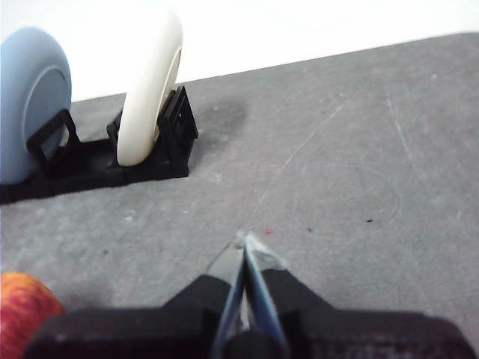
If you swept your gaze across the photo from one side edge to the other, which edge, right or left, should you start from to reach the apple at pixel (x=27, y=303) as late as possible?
Right
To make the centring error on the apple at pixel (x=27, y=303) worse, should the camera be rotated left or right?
Right
